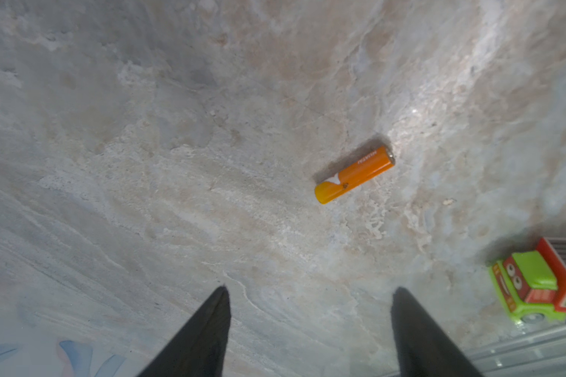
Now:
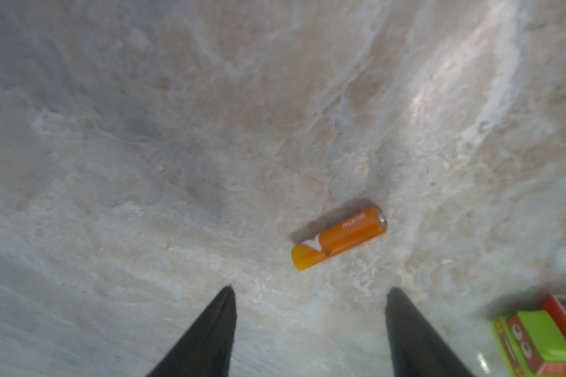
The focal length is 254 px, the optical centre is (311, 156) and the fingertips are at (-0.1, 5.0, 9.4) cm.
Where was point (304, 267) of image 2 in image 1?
[326, 201]
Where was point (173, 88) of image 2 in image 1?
[229, 42]
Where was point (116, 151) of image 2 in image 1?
[179, 97]
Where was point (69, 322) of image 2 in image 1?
[120, 265]
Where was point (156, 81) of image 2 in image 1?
[217, 36]
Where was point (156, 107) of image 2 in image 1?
[215, 59]
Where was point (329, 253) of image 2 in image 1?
[347, 186]
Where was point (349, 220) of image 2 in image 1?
[363, 157]
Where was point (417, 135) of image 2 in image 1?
[419, 79]
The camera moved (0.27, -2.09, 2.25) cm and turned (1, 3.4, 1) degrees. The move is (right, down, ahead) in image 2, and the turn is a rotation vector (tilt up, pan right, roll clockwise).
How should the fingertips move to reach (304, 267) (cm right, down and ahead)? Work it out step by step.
Same point in image 1: (326, 201)
Lens distortion: small
Corrected for the turn = (326, 201) rotated by (-1, -3.4, -1) degrees = (312, 205)
Disparity in y = 205 - 267 = -62 px
Pixels from centre = 205 - 156 = 49 px
Depth = (focal length × move down - pixels from centre × move ahead) / disparity = (254 × (-2.09) - 49 × 2.25) / (-62) = (-530.86 - 110.25) / (-62) = -641.11 / (-62) = 10.3 cm
Right of the camera ≈ -0.3 cm
Down from the camera ≈ 4.2 cm
From the fingertips = (right, down, depth) - fingertips = (-0.3, 4.2, 10.3) - (-0.1, 5.0, 9.4) = (-0.2, -0.8, 0.9) cm
Between the fingers? maybe
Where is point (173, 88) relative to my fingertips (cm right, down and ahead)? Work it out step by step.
Same point in image 1: (229, 42)
Lens distortion: small, but non-square pixels can throw off triangulation
Depth by eye ≈ 7.8 cm
Right of the camera = (x - centre x) × depth / focal length = (173 - 311) × 7.8 / 254 = -4.2 cm
Down from the camera = (y - centre y) × depth / focal length = (88 - 156) × 7.8 / 254 = -2.1 cm
From the fingertips = (right, down, depth) - fingertips = (-4.2, -2.1, 7.8) - (-0.1, 5.0, 9.4) = (-4.1, -7.1, -1.6) cm
Between the fingers? no
